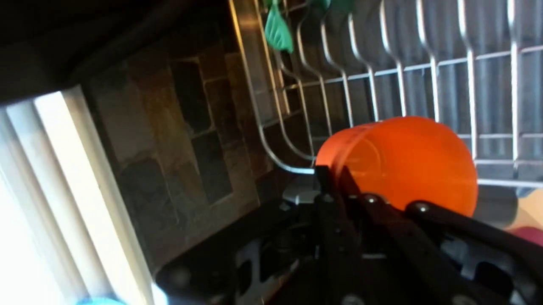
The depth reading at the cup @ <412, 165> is 7.7 inches.
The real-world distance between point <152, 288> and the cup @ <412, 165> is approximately 6.6 inches.
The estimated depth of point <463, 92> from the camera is 11.3 inches.
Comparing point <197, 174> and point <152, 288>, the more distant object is point <197, 174>.
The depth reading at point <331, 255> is 3.4 inches.
